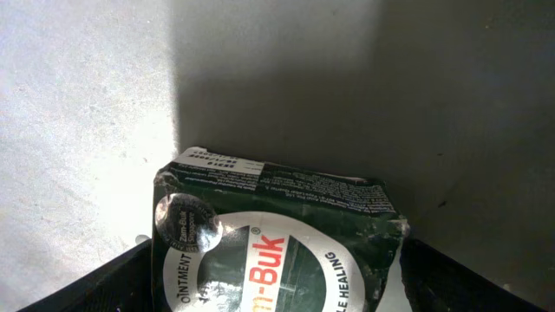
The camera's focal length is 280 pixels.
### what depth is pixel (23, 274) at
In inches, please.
Estimated at 4.5 inches.

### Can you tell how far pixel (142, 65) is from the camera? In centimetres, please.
Roughly 8.2 centimetres from the viewpoint.

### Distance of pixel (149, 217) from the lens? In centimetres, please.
Roughly 9.9 centimetres.

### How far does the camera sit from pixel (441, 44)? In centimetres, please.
About 7.3 centimetres.

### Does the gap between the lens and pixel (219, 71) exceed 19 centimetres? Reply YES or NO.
NO

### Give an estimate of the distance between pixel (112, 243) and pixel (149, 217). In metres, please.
It's about 0.021 metres.

